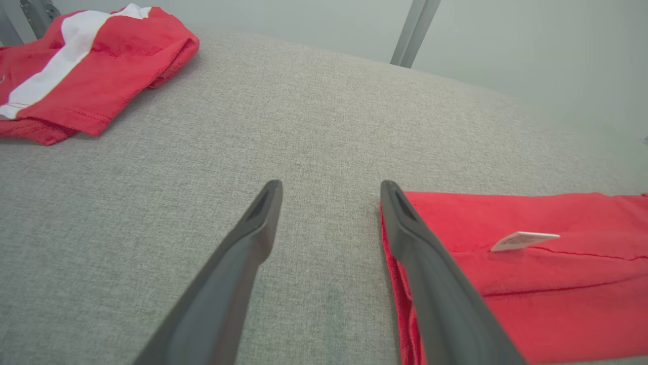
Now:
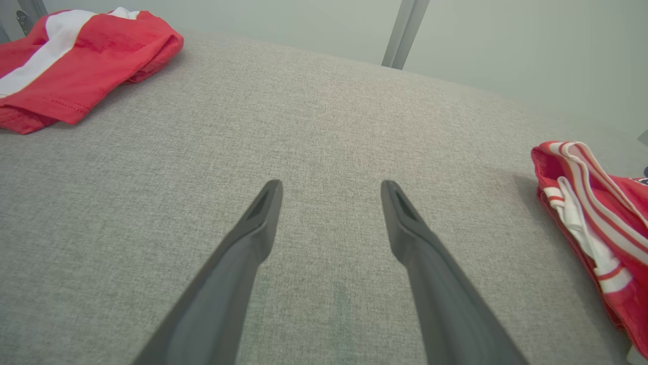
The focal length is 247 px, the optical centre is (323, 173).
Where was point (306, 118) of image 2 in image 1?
[324, 128]
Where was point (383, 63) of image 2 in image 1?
[393, 60]
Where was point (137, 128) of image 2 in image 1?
[160, 139]
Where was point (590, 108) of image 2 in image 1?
[598, 108]
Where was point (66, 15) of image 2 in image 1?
[81, 17]
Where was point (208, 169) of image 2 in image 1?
[234, 183]
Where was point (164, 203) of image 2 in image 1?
[193, 219]
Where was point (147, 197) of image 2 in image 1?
[176, 213]
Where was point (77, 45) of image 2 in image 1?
[93, 50]
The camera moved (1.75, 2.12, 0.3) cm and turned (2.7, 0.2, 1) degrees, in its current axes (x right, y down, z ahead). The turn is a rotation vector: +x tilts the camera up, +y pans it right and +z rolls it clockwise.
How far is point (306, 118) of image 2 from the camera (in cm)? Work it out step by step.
Match in image 1: (324, 128)
Lens distortion: small
With the camera's turn undone = (324, 128) rotated by (-2.7, -0.2, -1) degrees = (322, 140)
Parallax in y = 140 - 118 = 22 px
Pixels from centre = 140 - 173 = -33 px
Depth = (focal length * move down - pixels from centre * move ahead) / parallax = (247 * 2.12 - (-33) * 0.3) / 22 = (523.64 - (-9.9)) / 22 = 533.54 / 22 = 24.3 cm
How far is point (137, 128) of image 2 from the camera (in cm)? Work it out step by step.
Match in image 1: (160, 139)
Lens distortion: small
With the camera's turn undone = (160, 139) rotated by (-2.7, -0.2, -1) degrees = (159, 154)
Parallax in y = 154 - 128 = 26 px
Pixels from centre = 154 - 173 = -19 px
Depth = (focal length * move down - pixels from centre * move ahead) / parallax = (247 * 2.12 - (-19) * 0.3) / 26 = (523.64 - (-5.7)) / 26 = 529.34 / 26 = 20.4 cm
